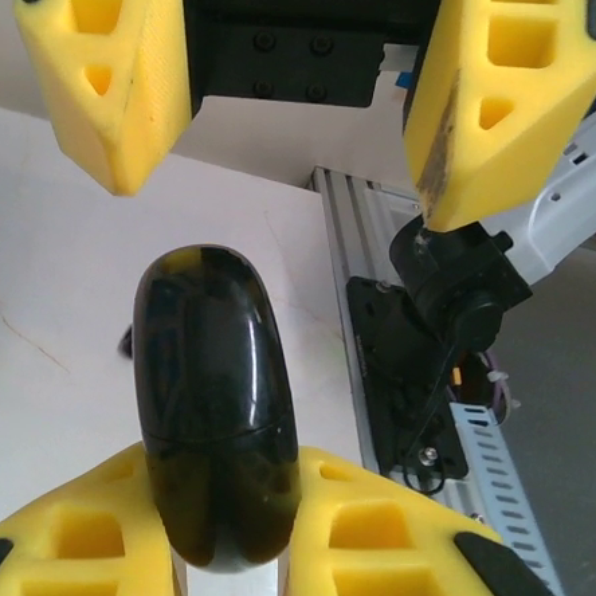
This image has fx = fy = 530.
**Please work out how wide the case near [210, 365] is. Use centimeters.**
2.0 centimeters

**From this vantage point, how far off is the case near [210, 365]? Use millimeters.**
66 millimeters

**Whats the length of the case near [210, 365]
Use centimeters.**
4.4 centimeters

